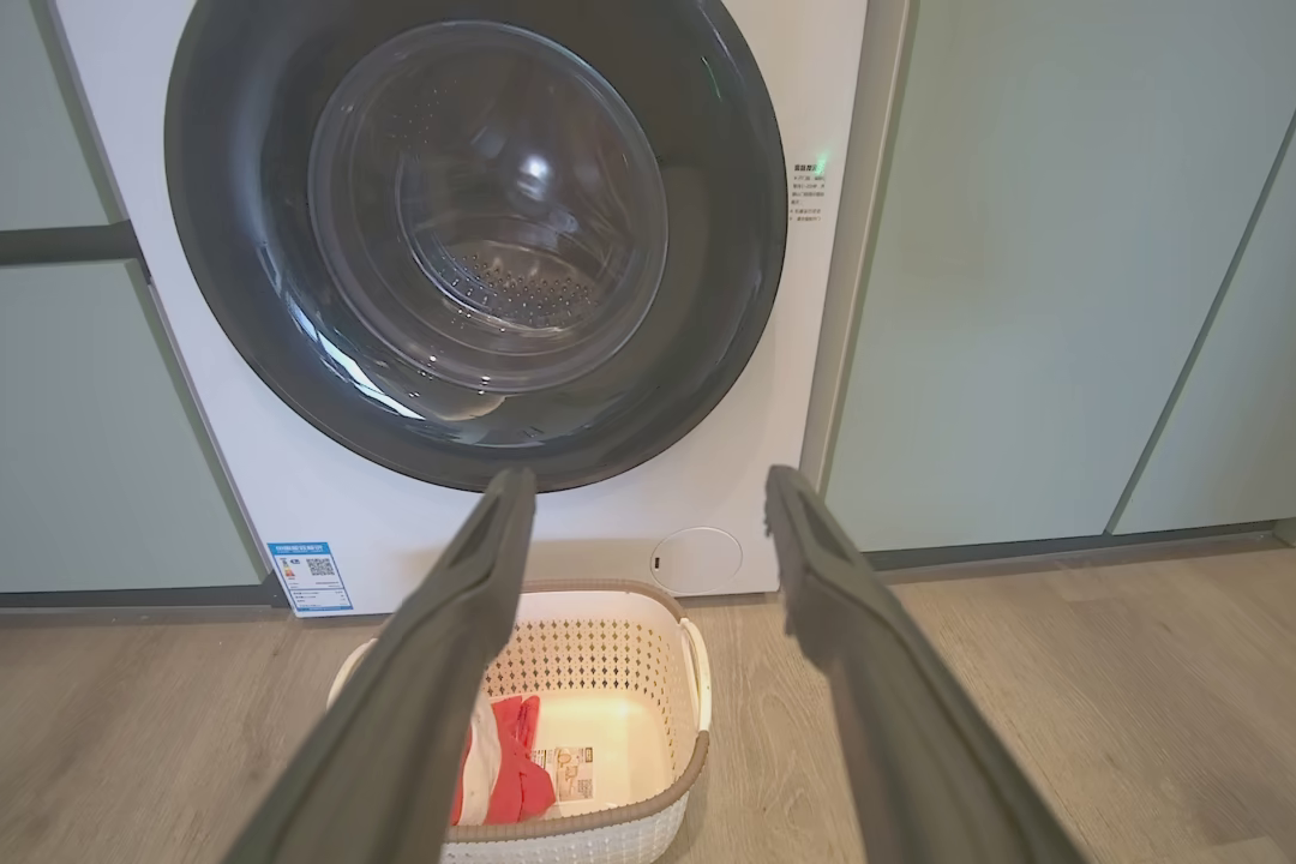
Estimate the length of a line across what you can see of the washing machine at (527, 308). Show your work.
Actual size ≈ 58.4 cm
Edges: (160, 308), (821, 308)
Size in pixels = 821 − 160 = 661 px
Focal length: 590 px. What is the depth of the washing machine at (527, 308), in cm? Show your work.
Depth = focal length × actual size / size in pixels = 590 × 58.4 / 661 = 52.1 cm
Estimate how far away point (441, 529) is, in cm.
64.6
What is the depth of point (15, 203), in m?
0.44
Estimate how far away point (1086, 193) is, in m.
0.53
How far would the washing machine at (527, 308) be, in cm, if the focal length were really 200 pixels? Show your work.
Depth = focal length × actual size / size in pixels = 200 × 58.4 / 661 = 17.7 cm
